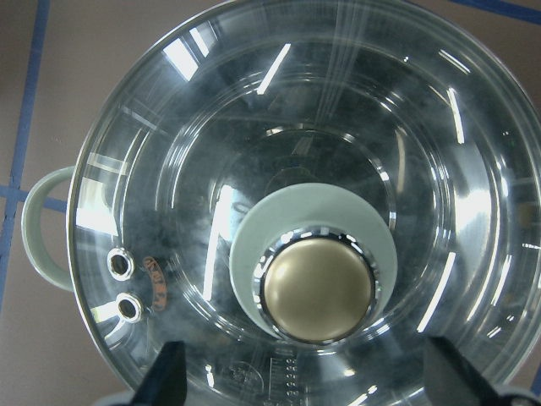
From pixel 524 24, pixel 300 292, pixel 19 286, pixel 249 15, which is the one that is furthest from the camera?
pixel 19 286

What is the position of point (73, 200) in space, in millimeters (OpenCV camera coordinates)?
(-100, 0, 193)

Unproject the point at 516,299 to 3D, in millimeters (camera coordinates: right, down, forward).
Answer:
(124, 51, 200)

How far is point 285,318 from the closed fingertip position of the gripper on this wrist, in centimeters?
2.9

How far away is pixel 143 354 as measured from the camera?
207 millimetres

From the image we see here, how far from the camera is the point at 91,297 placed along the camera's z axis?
0.20 meters

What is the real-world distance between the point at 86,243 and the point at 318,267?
12.6cm

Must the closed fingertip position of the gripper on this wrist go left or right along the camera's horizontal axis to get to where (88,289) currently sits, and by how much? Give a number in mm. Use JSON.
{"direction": "left", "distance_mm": 105}

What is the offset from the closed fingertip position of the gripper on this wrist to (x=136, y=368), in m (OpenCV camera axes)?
(-0.084, 0.028, 0.045)

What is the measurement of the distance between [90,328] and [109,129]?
0.329 ft

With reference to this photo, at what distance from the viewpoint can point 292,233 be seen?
0.461 ft

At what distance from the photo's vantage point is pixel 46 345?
347mm

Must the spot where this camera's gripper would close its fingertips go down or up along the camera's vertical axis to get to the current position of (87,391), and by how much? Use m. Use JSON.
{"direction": "down", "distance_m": 0.113}

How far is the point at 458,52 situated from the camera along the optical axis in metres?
0.18

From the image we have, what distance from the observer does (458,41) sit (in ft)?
0.58

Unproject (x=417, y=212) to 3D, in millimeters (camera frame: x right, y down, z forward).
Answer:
(93, 8, 256)

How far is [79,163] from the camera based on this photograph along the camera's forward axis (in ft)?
0.63

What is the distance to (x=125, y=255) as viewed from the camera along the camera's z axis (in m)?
0.20

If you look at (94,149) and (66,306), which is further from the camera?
(66,306)

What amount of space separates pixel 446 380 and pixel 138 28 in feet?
1.03

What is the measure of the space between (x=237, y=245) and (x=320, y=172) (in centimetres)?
12.8

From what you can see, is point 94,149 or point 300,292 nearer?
point 300,292

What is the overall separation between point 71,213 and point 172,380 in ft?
0.36

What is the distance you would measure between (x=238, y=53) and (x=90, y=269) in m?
0.13

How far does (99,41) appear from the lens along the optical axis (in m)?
0.31

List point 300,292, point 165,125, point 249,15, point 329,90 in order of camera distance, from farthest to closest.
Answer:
point 329,90, point 165,125, point 249,15, point 300,292

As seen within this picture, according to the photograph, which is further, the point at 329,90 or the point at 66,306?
the point at 66,306
